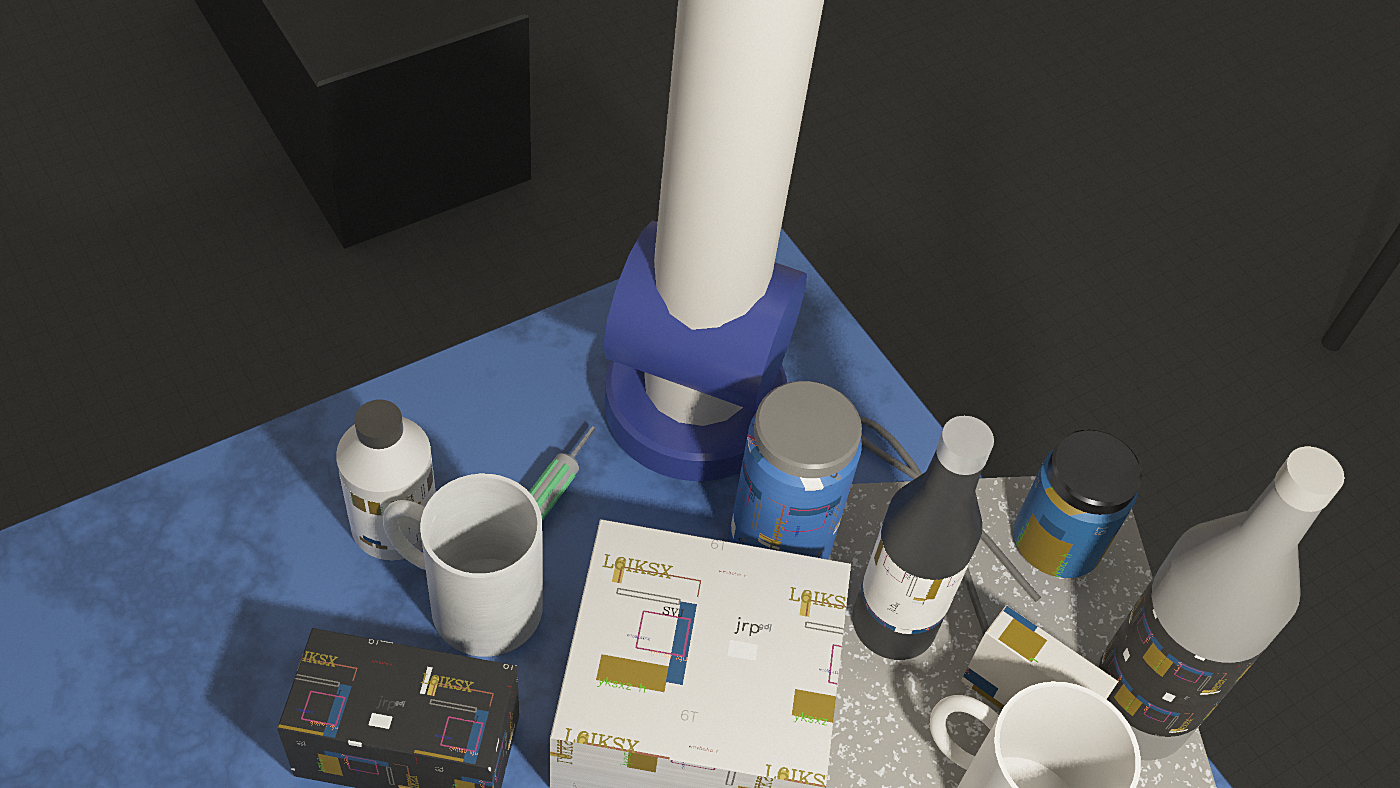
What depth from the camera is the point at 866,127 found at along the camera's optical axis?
2392 mm

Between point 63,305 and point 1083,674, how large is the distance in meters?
1.59

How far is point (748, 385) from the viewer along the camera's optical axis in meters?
1.03

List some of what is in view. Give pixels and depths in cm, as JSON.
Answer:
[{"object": "bottle", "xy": [924, 546], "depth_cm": 93.5}, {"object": "jar", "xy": [797, 470], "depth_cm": 96.0}]

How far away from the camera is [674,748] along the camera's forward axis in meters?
0.91

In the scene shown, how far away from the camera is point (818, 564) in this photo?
0.99 m

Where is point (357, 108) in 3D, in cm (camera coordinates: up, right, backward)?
(36.9, -44.2, -197.4)

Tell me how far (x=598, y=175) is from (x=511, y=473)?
48.56 inches

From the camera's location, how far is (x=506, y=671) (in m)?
0.94

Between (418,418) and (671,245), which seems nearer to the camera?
(671,245)

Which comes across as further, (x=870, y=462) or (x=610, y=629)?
(x=870, y=462)

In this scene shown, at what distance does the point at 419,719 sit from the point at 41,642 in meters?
0.28

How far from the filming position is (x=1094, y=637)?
1074 millimetres

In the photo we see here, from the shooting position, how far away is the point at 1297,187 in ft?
7.84

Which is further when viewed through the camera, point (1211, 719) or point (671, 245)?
point (1211, 719)

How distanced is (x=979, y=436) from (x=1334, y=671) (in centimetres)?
123.8

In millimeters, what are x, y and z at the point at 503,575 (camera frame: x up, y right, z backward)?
(-112, -121, -945)

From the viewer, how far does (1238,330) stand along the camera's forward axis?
221.1 cm
